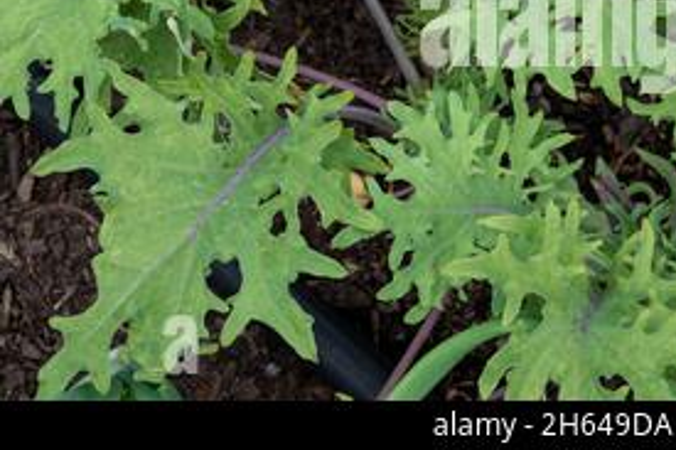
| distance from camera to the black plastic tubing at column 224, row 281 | 87cm |
